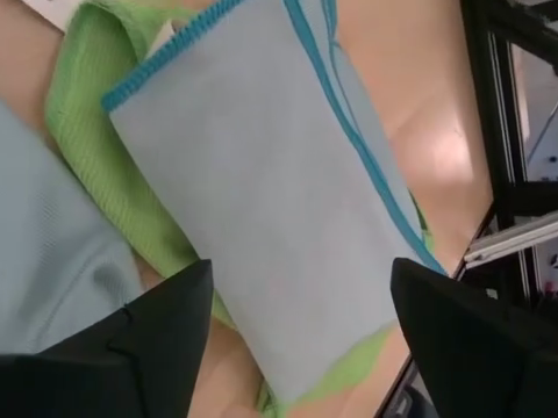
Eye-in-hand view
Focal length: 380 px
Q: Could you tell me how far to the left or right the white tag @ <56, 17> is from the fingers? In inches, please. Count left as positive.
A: 3.5
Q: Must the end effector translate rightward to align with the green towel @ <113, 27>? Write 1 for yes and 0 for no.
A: 0
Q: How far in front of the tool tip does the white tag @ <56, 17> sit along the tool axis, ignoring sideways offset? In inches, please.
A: 2.2
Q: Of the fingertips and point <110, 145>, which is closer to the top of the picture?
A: point <110, 145>
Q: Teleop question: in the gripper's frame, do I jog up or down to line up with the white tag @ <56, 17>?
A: up
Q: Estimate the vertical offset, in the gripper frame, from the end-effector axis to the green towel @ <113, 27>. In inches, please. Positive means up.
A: 2.9
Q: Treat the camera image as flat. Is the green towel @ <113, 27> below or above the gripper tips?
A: above
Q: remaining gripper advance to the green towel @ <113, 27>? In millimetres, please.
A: 63
